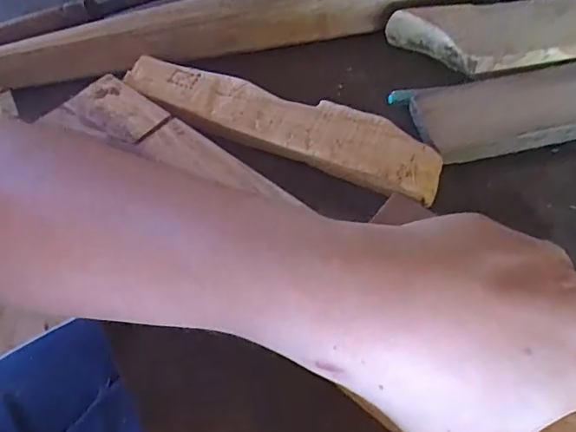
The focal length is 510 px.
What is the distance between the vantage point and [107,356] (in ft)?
1.406

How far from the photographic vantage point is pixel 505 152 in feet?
0.993

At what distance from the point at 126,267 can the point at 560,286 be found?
6.38 inches

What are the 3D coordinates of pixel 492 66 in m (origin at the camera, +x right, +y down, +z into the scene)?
(0.130, -0.095, 0.326)

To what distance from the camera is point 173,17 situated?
1.131 ft

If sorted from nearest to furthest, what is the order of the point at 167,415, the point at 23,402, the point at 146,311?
the point at 146,311 < the point at 167,415 < the point at 23,402

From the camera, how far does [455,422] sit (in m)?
0.172

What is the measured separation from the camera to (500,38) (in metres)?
0.325

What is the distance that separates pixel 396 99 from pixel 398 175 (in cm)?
7.2

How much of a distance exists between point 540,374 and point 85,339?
1.257 ft

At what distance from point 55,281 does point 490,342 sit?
6.61 inches

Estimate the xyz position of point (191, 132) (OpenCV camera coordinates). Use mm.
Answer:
(-57, -49, 301)

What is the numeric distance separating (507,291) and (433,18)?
21.5 cm

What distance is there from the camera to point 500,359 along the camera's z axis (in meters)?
0.169

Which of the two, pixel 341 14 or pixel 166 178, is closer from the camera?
pixel 166 178

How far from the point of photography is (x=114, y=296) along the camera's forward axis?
8.18 inches

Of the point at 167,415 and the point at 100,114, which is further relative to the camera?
the point at 100,114

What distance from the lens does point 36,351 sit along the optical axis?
442 mm

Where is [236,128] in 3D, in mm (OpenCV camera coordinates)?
(-32, -53, 314)

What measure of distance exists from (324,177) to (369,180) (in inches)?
1.14

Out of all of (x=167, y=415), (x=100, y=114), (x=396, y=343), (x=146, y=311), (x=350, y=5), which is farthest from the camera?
(x=350, y=5)

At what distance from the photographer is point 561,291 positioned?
0.610ft

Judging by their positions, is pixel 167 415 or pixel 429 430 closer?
pixel 429 430
